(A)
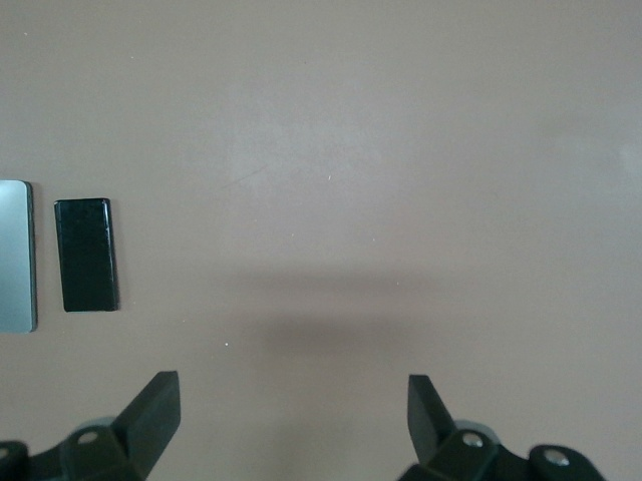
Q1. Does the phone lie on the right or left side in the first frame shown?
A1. left

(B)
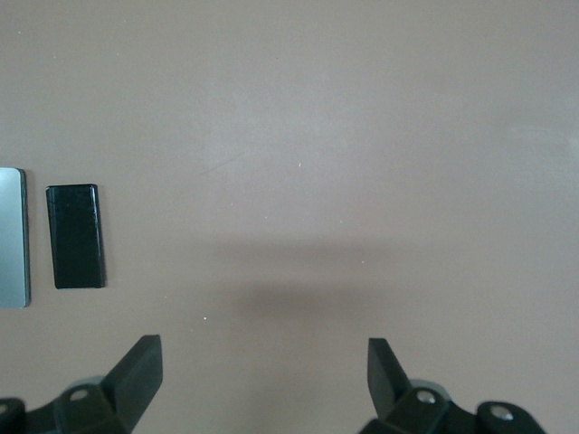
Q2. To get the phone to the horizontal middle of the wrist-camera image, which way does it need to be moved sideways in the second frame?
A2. right

